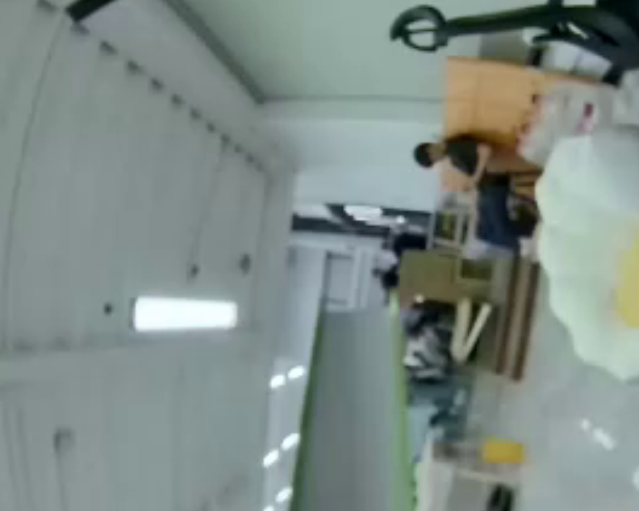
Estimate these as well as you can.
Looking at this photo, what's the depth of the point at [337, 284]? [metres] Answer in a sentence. The distance from the camera to the point at [337, 284] comes out to 8.51 m.
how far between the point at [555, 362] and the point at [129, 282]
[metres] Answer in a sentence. The actual distance between the point at [555, 362] and the point at [129, 282] is close to 2.70 m.
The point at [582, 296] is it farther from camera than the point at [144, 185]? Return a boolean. false
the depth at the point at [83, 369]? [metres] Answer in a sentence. The point at [83, 369] appears at a camera distance of 1.70 m.
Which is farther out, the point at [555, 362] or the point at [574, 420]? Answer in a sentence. Looking at the point at [555, 362] and the point at [574, 420], the one further back is the point at [555, 362].
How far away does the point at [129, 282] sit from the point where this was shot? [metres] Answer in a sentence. Measured from the camera, the point at [129, 282] is 2.19 m away.
